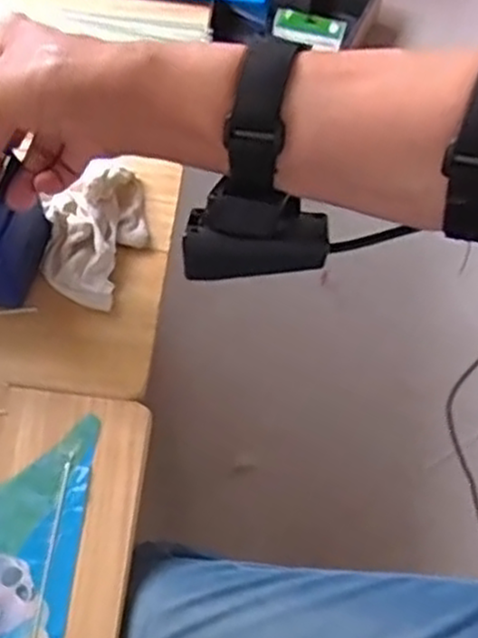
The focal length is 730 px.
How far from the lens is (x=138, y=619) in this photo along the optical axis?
0.412 m

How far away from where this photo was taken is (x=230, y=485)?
0.975 meters

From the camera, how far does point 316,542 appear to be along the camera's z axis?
97.5cm

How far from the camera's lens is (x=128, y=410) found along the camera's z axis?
0.475m

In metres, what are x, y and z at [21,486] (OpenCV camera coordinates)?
(-0.137, 0.105, 0.435)

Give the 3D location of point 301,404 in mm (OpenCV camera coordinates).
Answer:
(79, 115, 962)

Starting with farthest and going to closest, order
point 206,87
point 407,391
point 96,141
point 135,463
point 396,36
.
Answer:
point 396,36 → point 407,391 → point 135,463 → point 96,141 → point 206,87

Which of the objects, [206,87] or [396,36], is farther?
[396,36]

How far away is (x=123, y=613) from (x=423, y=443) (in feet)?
2.034

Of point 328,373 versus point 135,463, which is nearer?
point 135,463

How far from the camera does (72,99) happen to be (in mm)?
365

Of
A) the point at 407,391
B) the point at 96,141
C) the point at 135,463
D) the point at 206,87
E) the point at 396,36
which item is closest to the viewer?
the point at 206,87

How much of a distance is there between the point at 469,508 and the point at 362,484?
134 mm

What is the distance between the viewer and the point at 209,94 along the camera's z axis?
1.144 feet

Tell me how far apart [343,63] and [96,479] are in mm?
267

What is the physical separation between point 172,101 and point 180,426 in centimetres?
65.8

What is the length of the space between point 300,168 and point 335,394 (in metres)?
0.630

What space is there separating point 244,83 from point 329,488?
2.369 feet

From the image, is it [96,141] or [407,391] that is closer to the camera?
[96,141]

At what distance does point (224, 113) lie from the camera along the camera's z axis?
0.351 metres

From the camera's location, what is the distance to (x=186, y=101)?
351 millimetres

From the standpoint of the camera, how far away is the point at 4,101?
38.0 centimetres

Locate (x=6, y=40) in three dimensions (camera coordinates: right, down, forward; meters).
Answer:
(-0.124, -0.144, 0.405)
